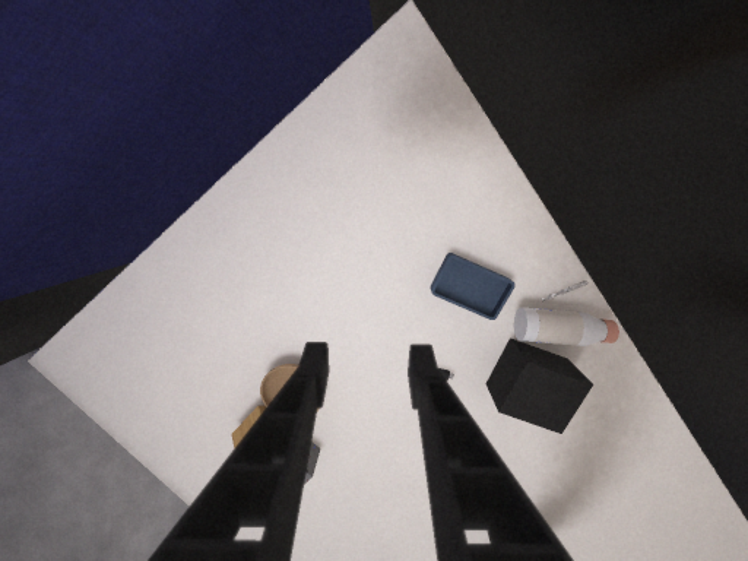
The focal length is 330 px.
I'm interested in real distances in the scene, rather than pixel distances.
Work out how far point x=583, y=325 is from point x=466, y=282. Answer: Approximately 14.9 centimeters
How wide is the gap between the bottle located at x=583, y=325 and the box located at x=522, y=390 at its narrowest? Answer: Approximately 0.9 centimeters
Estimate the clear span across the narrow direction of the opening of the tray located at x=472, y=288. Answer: Approximately 5.1 centimeters
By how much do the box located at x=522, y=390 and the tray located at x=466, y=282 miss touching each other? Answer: Approximately 4.4 centimeters
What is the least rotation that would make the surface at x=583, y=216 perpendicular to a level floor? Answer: Approximately 90 deg
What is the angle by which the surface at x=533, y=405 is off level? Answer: Approximately 0 deg
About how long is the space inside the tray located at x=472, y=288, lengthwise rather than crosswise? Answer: Approximately 8.7 centimeters
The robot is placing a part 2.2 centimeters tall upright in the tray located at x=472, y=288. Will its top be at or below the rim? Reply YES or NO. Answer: NO
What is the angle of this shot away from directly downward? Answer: Approximately 17 deg
